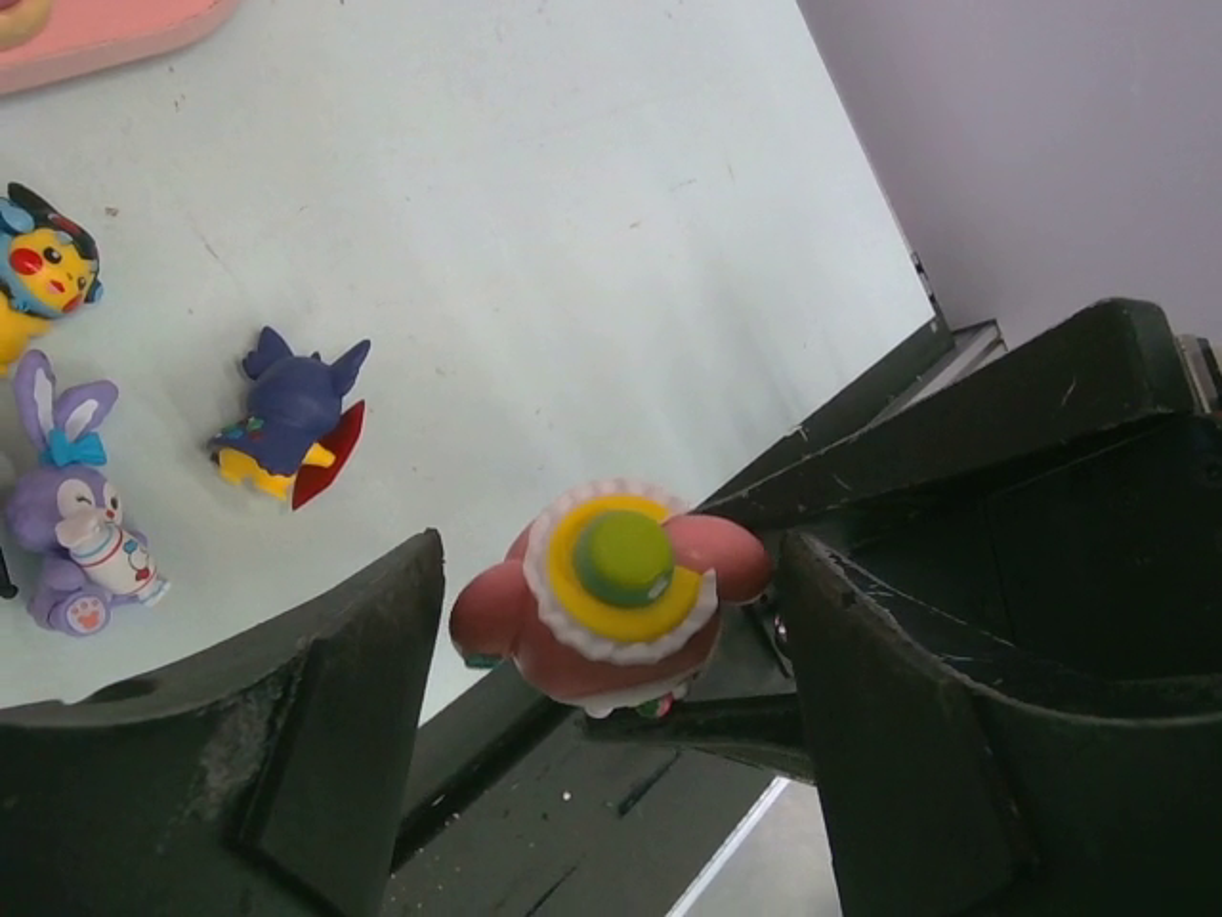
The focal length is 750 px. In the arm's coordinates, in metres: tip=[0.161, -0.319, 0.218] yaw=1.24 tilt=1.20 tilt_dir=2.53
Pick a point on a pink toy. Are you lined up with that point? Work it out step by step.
Pink toy: pixel (615, 602)
Where the gripper would land if lowered vertically: (608, 553)
Gap right in the image ≈ -0.014 m
Gap up in the image ≈ -0.010 m
Image right, in the arm's axes = (cos(yaw), sin(yaw)) = (cos(1.24), sin(1.24)) = (0.325, 0.946)
Image up, in the arm's axes = (-sin(yaw), cos(yaw)) = (-0.946, 0.325)
Move = gap right · image right + gap up · image up = -0.014 · (0.325, 0.946) + (-0.010) · (-0.946, 0.325) = (0.005, -0.016) m
Goal = tip + move = (0.161, -0.319) + (0.005, -0.016) = (0.166, -0.335) m
Length of the move = √(0.005² + (-0.016)²) = 0.017 m
Lined up (within 0.02 m)? 0.017 < 0.02, so yes
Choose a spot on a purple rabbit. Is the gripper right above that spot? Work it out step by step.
Purple rabbit: pixel (73, 507)
Where the gripper would land if lowered vertically: (608, 553)
Gap right in the image ≈ -0.094 m
Gap up in the image ≈ 0.027 m
Image right, in the arm's axes = (cos(yaw), sin(yaw)) = (cos(1.24), sin(1.24)) = (0.325, 0.946)
Image up, in the arm's axes = (-sin(yaw), cos(yaw)) = (-0.946, 0.325)
Move = gap right · image right + gap up · image up = -0.094 · (0.325, 0.946) + 0.027 · (-0.946, 0.325) = (-0.056, -0.080) m
Goal = tip + move = (0.161, -0.319) + (-0.056, -0.080) = (0.105, -0.399) m
Length of the move = √((-0.056)² + (-0.080)²) = 0.098 m
Lined up (within 0.02 m)? 0.098 ≥ 0.02, so no
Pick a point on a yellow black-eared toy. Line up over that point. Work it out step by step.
Yellow black-eared toy: pixel (39, 268)
Where the gripper would land if lowered vertically: (608, 553)
Gap right in the image ≈ -0.113 m
Gap up in the image ≈ 0.104 m
Image right, in the arm's axes = (cos(yaw), sin(yaw)) = (cos(1.24), sin(1.24)) = (0.325, 0.946)
Image up, in the arm's axes = (-sin(yaw), cos(yaw)) = (-0.946, 0.325)
Move = gap right · image right + gap up · image up = -0.113 · (0.325, 0.946) + 0.104 · (-0.946, 0.325) = (-0.135, -0.073) m
Goal = tip + move = (0.161, -0.319) + (-0.135, -0.073) = (0.026, -0.392) m
Length of the move = √((-0.135)² + (-0.073)²) = 0.153 m
Lined up before the move (within 0.02 m)? 0.153 ≥ 0.02, so no
